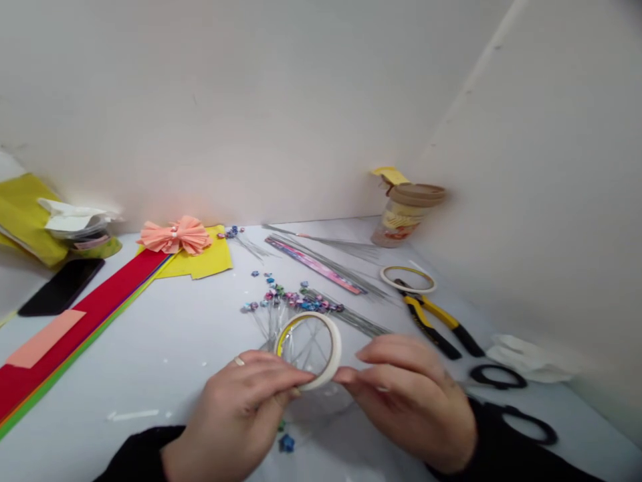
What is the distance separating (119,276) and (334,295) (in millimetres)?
415

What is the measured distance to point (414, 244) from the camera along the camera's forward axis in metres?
0.56

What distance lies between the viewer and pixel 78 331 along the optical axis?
22.7 cm

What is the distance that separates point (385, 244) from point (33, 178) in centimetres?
74.6

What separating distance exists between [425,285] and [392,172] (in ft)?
1.03

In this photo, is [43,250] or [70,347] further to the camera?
[43,250]

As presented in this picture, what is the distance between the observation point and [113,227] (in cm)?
38.8

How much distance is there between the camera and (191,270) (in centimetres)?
37.7

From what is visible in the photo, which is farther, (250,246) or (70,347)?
(250,246)

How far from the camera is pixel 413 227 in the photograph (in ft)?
1.65

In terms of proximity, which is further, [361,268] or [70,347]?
[361,268]

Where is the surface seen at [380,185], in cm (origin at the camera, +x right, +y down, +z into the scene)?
(12.5, -16.8, 53.6)

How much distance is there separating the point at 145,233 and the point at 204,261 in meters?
0.14

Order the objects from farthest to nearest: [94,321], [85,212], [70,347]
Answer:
[85,212], [94,321], [70,347]

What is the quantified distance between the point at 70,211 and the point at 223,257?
36.5cm

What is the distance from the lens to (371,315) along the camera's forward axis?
0.38 metres

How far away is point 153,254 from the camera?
380 mm

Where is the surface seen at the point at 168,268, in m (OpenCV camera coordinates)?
(-0.310, 0.076, 0.368)

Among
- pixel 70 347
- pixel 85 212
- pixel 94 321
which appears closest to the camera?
pixel 70 347

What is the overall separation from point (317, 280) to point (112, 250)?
473 mm

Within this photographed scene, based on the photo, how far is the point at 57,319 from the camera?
0.23 meters

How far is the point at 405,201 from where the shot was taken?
454mm

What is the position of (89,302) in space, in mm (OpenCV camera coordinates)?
(-388, 141, 264)
